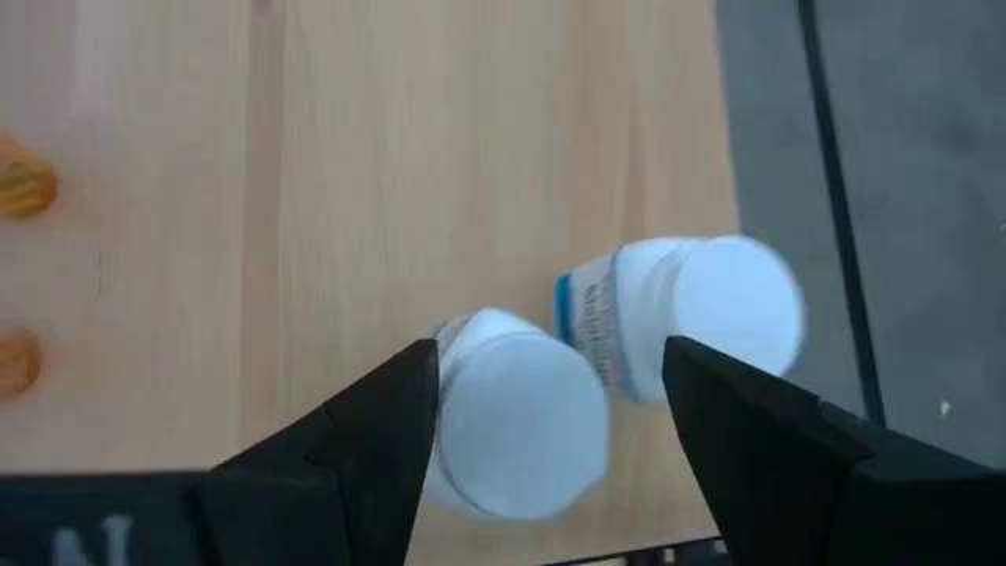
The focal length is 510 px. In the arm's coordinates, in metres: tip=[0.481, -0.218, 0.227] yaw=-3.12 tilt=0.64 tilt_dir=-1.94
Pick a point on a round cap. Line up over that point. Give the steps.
Round cap: at (734, 301)
Where the gripper would land: (551, 370)
Gap right in the image ≈ 0.050 m
Gap up in the image ≈ 0.019 m
Image right, in the arm's axes = (cos(yaw), sin(yaw)) = (cos(-3.12), sin(-3.12)) = (-1.000, -0.022)
Image up, in the arm's axes = (-sin(yaw), cos(yaw)) = (0.022, -1.000)
Move = gap right × image right + gap up × image up = 0.050 × (-1.000, -0.022) + 0.019 × (0.022, -1.000) = (-0.050, -0.020) m
Target = tip + move = (0.481, -0.218) + (-0.050, -0.020) = (0.431, -0.238) m
Length of the move = √((-0.050)² + (-0.020)²) = 0.054 m
Lined up already (within 0.02 m)? 0.054 ≥ 0.02, so no
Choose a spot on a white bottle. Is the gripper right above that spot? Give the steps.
White bottle: at (519, 456)
Where the gripper would land: (551, 370)
Gap right in the image ≈ -0.012 m
Gap up in the image ≈ -0.016 m
Image right, in the arm's axes = (cos(yaw), sin(yaw)) = (cos(-3.12), sin(-3.12)) = (-1.000, -0.022)
Image up, in the arm's axes = (-sin(yaw), cos(yaw)) = (0.022, -1.000)
Move = gap right × image right + gap up × image up = -0.012 × (-1.000, -0.022) + (-0.016) × (0.022, -1.000) = (0.012, 0.016) m
Target = tip + move = (0.481, -0.218) + (0.012, 0.016) = (0.493, -0.202) m
Length of the move = √(0.012² + 0.016²) = 0.02000 m
Lined up (within 0.02 m)? 0.02000 ≥ 0.02, so no
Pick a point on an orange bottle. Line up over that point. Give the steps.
Orange bottle: at (29, 183)
Where the gripper would land: (551, 370)
Gap right in the image ≈ -0.216 m
Gap up in the image ≈ 0.105 m
Image right, in the arm's axes = (cos(yaw), sin(yaw)) = (cos(-3.12), sin(-3.12)) = (-1.000, -0.022)
Image up, in the arm's axes = (-sin(yaw), cos(yaw)) = (0.022, -1.000)
Move = gap right × image right + gap up × image up = -0.216 × (-1.000, -0.022) + 0.105 × (0.022, -1.000) = (0.218, -0.100) m
Target = tip + move = (0.481, -0.218) + (0.218, -0.100) = (0.699, -0.318) m
Length of the move = √(0.218² + (-0.100)²) = 0.240 m
Lined up already (within 0.02 m)? 0.240 ≥ 0.02, so no
